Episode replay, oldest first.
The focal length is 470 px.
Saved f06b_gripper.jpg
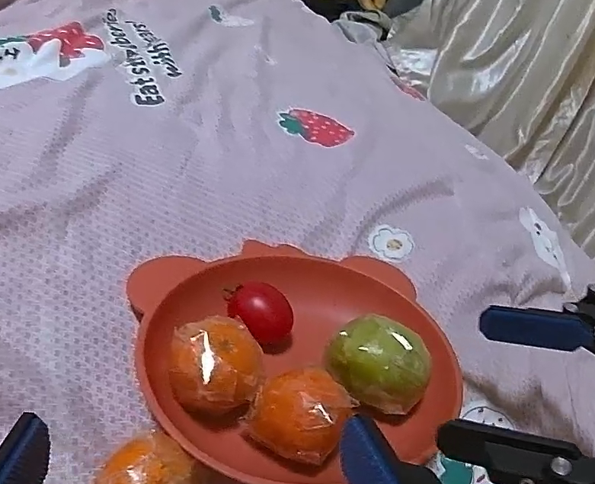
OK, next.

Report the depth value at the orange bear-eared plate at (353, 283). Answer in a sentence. I'd say 0.261 metres.
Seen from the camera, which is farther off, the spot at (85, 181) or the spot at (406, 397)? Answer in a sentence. My answer is the spot at (85, 181).
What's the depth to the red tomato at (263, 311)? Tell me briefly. Approximately 0.222 metres.
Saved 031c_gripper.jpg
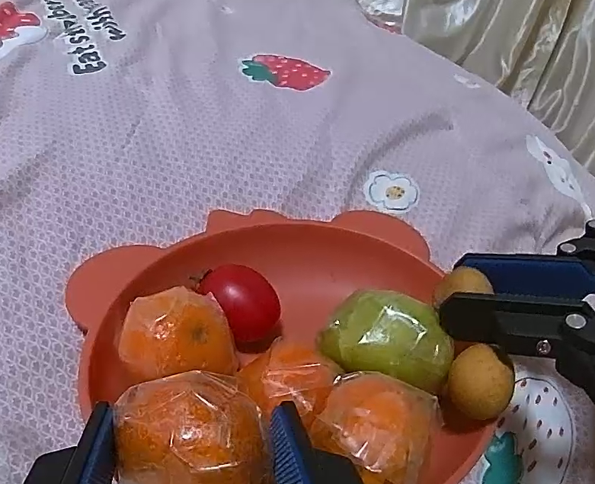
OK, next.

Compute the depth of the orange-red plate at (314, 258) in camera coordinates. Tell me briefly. Maybe 0.208 metres.
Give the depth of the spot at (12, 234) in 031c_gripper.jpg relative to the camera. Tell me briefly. 0.170 metres or so.
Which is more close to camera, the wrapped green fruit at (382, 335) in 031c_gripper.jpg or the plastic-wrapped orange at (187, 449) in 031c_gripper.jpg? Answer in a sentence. The plastic-wrapped orange is closest.
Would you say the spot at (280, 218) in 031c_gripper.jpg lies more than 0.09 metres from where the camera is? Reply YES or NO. YES
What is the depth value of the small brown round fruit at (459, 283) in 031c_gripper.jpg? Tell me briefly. Looks like 0.165 metres.
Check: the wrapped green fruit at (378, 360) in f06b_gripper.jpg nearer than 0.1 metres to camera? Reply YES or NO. NO
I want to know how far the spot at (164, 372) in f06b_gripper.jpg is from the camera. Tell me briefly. 0.184 metres, roughly.
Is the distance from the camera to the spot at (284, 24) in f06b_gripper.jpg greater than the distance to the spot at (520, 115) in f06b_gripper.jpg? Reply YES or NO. NO
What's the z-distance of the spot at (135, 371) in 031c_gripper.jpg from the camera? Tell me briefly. Depth: 0.136 metres.
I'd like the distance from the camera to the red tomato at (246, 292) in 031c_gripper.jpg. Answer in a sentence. Its depth is about 0.175 metres.
